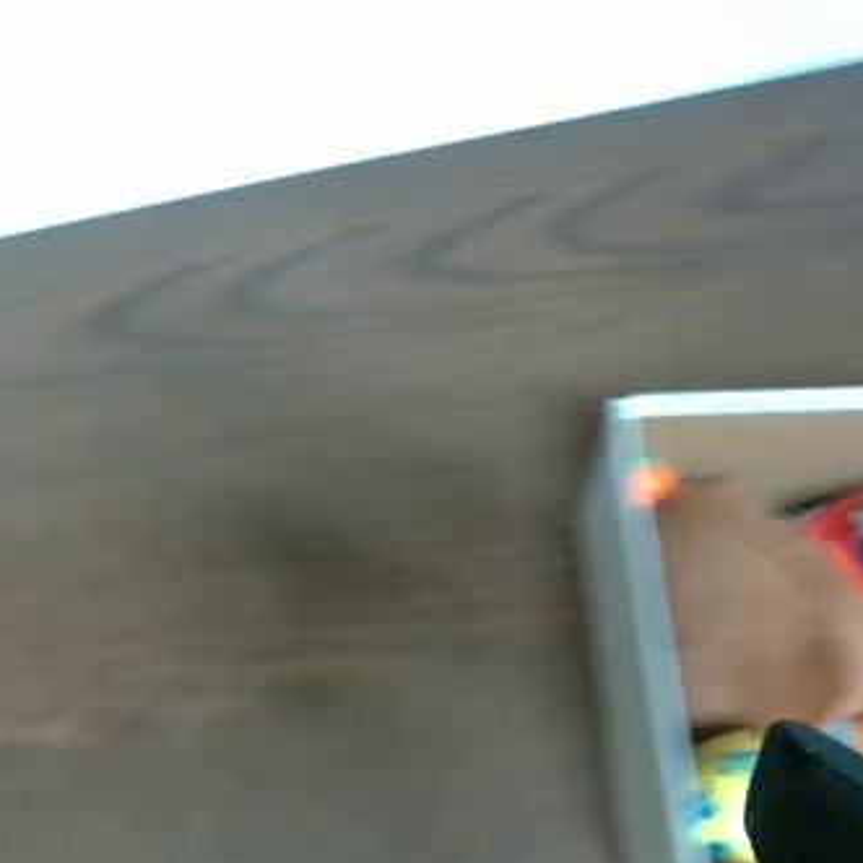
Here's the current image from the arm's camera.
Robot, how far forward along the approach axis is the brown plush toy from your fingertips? 17.0 centimetres
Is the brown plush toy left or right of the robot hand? Right
